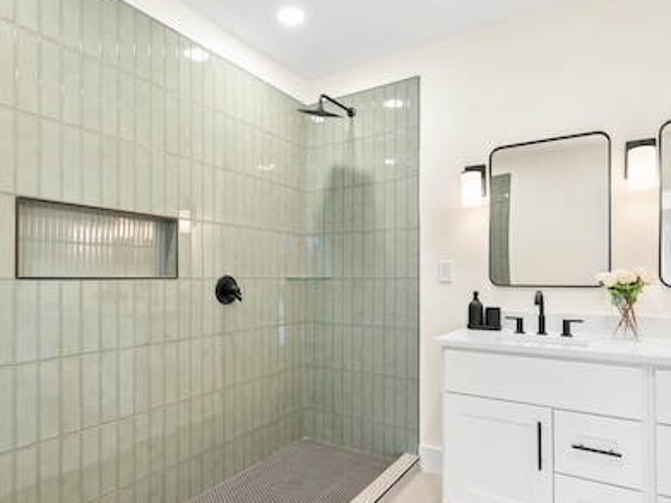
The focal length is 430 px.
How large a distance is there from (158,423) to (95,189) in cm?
111

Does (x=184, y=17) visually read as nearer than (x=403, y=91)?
Yes

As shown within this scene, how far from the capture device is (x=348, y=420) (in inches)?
112

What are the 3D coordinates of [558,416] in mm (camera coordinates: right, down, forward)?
(890, 662, 1697)

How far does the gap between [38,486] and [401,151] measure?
8.03ft

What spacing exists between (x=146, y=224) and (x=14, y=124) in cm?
66

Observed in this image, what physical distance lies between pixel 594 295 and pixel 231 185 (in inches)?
78.3

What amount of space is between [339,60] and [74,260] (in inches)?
79.2

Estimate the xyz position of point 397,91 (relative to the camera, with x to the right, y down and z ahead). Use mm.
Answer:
(392, -1001, 2776)

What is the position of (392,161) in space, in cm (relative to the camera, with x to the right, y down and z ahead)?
(36, -56, 277)

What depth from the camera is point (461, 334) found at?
217cm

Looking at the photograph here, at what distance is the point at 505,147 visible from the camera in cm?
241

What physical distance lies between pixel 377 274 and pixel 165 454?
157 cm

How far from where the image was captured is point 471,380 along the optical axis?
1.89m

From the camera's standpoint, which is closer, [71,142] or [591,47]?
[71,142]

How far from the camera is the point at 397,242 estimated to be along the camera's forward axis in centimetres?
272

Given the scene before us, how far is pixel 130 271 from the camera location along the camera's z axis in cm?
200

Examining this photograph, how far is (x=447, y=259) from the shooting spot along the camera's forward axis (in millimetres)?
2558

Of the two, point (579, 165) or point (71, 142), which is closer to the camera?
point (71, 142)

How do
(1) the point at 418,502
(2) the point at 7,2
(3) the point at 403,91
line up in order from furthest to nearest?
(3) the point at 403,91 > (1) the point at 418,502 > (2) the point at 7,2

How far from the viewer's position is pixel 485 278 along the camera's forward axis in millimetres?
2426

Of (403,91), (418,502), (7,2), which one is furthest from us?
(403,91)

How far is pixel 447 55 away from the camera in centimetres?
262
